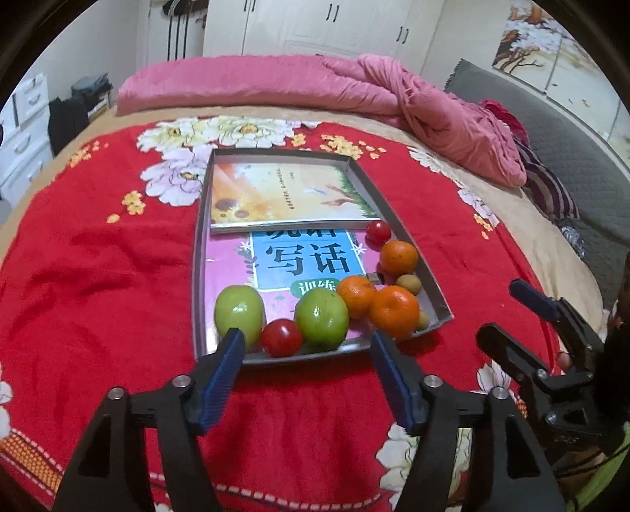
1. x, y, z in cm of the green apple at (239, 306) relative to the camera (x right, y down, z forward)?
(-4.9, 2.5, 16.0)
